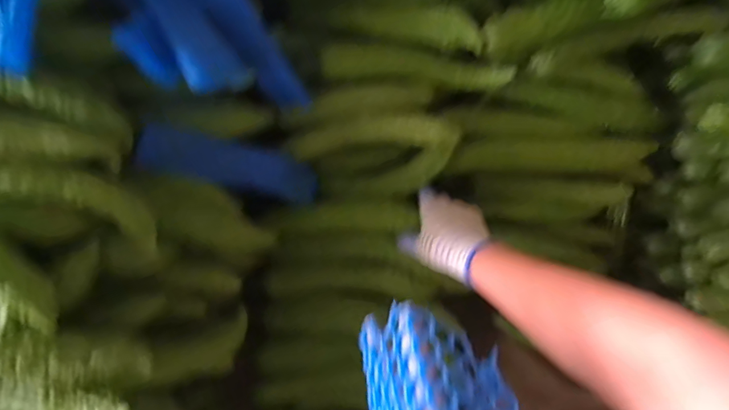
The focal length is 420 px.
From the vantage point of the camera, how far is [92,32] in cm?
41.2

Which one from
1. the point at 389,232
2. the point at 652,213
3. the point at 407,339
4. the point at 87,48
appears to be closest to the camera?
the point at 407,339

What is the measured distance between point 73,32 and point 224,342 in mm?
368

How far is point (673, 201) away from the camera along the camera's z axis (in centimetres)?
65.9

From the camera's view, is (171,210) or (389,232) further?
(389,232)

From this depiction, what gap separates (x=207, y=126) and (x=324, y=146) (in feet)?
0.493

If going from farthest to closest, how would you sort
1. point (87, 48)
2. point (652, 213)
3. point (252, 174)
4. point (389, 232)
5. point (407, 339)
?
point (652, 213), point (389, 232), point (252, 174), point (87, 48), point (407, 339)

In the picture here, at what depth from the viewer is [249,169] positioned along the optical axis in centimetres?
52.3

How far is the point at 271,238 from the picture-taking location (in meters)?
0.518

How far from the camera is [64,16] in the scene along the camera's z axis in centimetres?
39.0

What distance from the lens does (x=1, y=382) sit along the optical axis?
0.361 meters

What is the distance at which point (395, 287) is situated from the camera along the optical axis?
60.1cm

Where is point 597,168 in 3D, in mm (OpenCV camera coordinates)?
(334, -52, 599)

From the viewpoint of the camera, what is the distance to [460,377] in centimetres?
27.1

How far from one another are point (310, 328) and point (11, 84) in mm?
443

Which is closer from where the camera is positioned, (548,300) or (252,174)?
(548,300)

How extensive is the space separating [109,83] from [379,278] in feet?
1.326

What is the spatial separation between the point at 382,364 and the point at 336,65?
367 millimetres

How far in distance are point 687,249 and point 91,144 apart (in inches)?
31.92

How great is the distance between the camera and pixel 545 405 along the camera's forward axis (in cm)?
63.3

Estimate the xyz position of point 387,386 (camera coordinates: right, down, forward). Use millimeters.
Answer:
(15, 121, 278)

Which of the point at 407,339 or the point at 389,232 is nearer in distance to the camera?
the point at 407,339

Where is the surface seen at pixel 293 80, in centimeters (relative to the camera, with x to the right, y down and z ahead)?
(-8.6, -15.2, 50.9)
